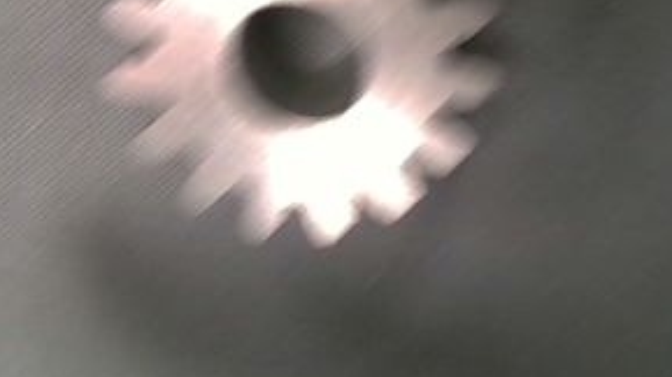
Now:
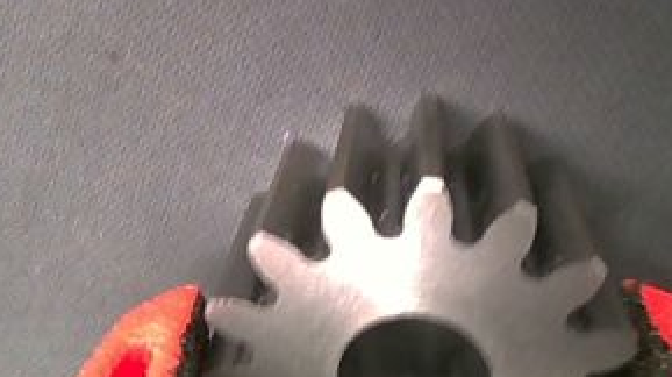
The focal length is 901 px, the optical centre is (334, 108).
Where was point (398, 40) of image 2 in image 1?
out of view
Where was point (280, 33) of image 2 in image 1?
out of view
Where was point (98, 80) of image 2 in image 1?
out of view
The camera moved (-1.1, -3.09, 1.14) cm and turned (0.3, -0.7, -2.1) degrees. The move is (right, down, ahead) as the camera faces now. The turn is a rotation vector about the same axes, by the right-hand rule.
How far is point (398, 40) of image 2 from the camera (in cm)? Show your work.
In image 1: out of view, so can't triangulate
Estimated depth ≈ 10.2 cm
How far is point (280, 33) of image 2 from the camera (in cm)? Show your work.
In image 1: out of view, so can't triangulate
Estimated depth ≈ 10.4 cm
